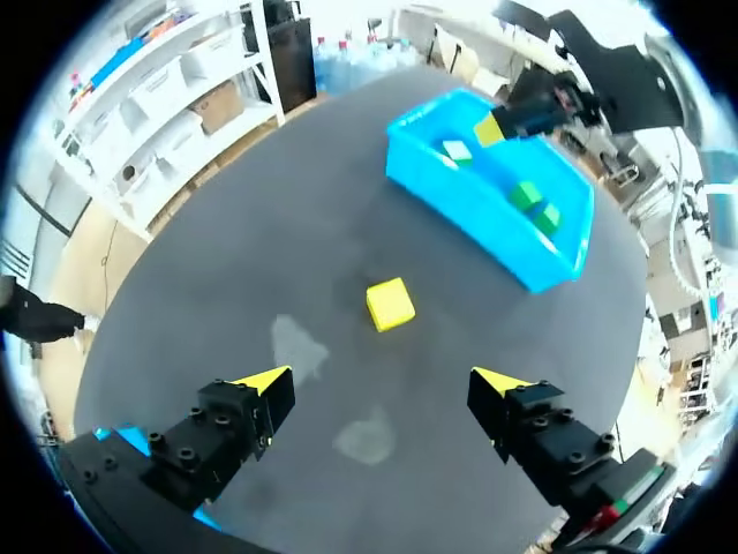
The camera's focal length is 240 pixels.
Operator: A caption banner slides in from one edge of the photo. From which edge, top or bottom, must it come to cover the green cube at 524,196 before the yellow cube at 388,299?
Robot: top
Operator: To pass between the yellow cube at 388,299 and the green cube at 524,196 without going around either, which side of the yellow cube at 388,299 should the fingers skim past, right or left?
Robot: right
Operator: If the green cube at 524,196 had been mistakenly moved to exactly where the yellow cube at 388,299 is, which way would it need to go back in the image, right or left?
Robot: right
Operator: If this photo were flipped upside down, would the green cube at 524,196 appear above the yellow cube at 388,299?
Robot: no
